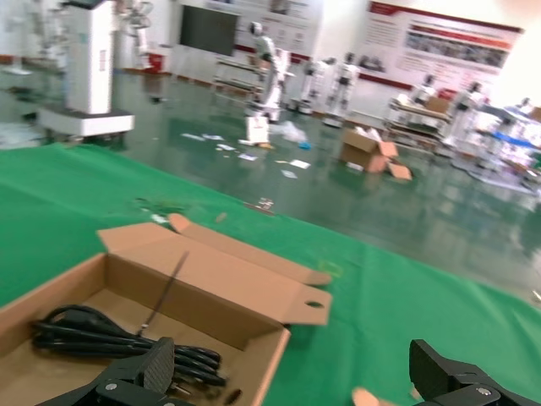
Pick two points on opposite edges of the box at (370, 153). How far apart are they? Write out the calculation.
Actual size ~ 56.0 cm
Opposite edges: (342, 144), (387, 159)
Apparent size = sqrt((387 - 342)**2 + (159 - 144)**2) = 47 px
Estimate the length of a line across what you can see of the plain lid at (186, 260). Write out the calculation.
Actual size ~ 31.6 cm
Opposite edges: (107, 229), (327, 317)
Apparent size = sqrt((327 - 107)**2 + (317 - 229)**2) = 237 px
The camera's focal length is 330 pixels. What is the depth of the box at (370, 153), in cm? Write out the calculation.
Depth = focal length * actual size / apparent size = 330 * 56.0 / 47 = 393.2 cm
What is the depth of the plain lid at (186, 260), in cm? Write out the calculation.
Depth = focal length * actual size / apparent size = 330 * 31.6 / 237 = 44.0 cm
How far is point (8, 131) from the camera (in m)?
2.696
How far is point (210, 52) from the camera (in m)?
5.486
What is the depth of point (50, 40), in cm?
456.5
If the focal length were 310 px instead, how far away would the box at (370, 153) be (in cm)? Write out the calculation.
Depth = focal length * actual size / apparent size = 310 * 56.0 / 47 = 369.4 cm
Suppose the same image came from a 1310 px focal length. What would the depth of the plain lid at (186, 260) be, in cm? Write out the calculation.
Depth = focal length * actual size / apparent size = 1310 * 31.6 / 237 = 174.7 cm
